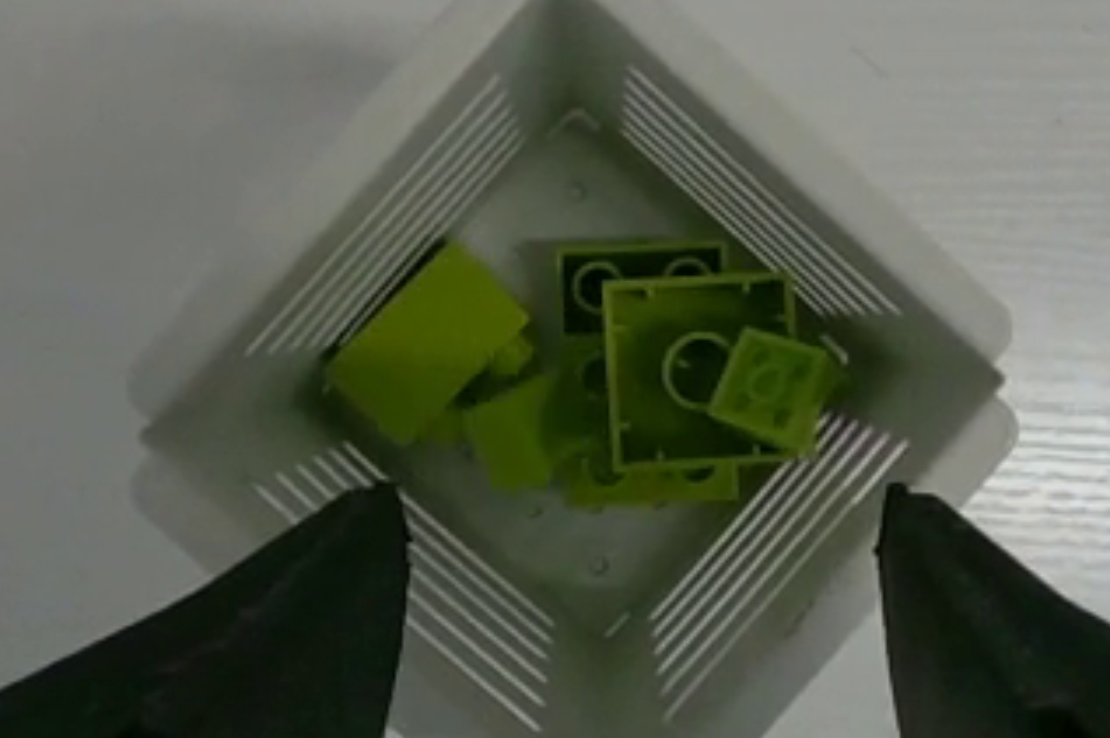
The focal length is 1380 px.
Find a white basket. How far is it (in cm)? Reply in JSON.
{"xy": [611, 610], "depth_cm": 26.1}
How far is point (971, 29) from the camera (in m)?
0.275
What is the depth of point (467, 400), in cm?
24.9
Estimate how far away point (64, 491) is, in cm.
26.2
